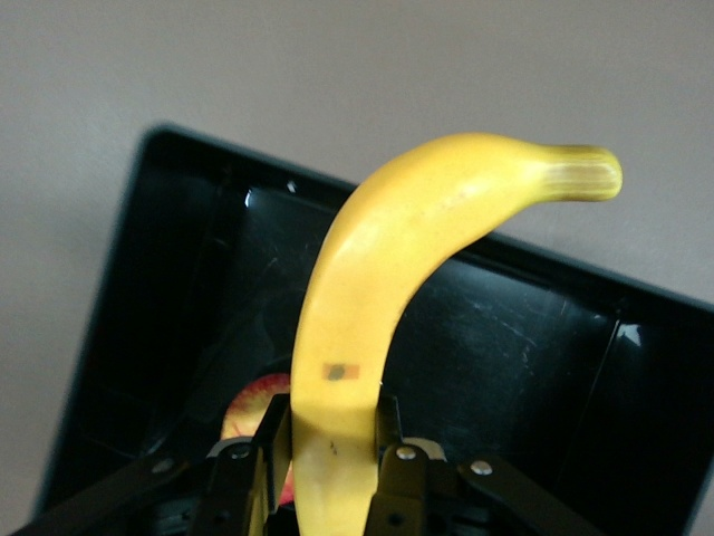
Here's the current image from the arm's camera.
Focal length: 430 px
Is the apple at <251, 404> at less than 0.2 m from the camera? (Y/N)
N.
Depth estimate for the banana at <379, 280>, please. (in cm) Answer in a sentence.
The depth of the banana at <379, 280> is 13.0 cm.
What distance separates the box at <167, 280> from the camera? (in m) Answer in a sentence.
The box at <167, 280> has a depth from the camera of 0.272 m.
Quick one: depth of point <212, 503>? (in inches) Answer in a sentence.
Point <212, 503> appears at a camera distance of 3.6 in.
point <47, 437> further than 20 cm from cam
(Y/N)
Y.
